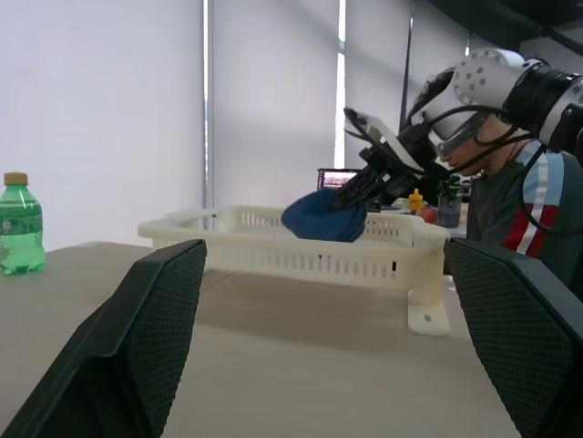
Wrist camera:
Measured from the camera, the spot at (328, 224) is 437 mm away.
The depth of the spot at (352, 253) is 355 mm.
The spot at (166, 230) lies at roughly 418 mm from the camera.
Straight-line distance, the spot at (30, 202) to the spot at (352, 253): 513 mm.
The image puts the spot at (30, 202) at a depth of 554 mm.
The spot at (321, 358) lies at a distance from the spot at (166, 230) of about 225 mm.
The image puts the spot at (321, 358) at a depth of 335 mm.
